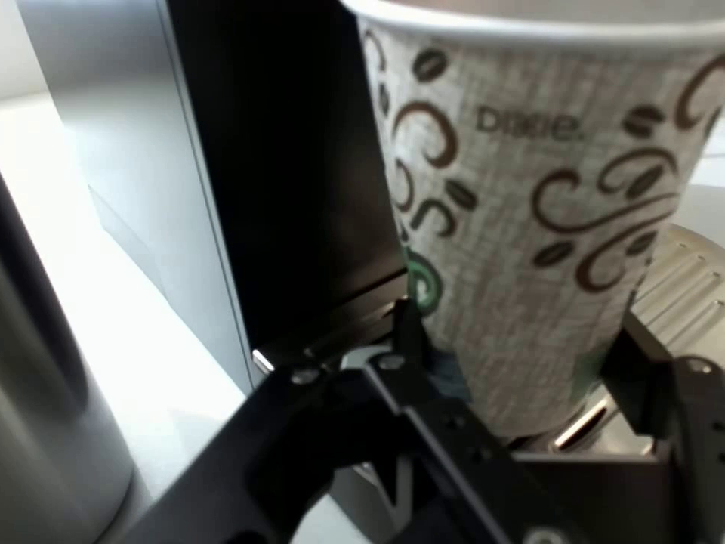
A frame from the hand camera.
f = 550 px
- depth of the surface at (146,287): 31.5 centimeters.
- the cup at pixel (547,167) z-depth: 8.9 centimeters.
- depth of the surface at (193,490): 8.7 centimeters.
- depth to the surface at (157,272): 28.2 centimeters.
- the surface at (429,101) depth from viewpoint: 9.1 centimeters.
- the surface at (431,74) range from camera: 8.8 centimeters.
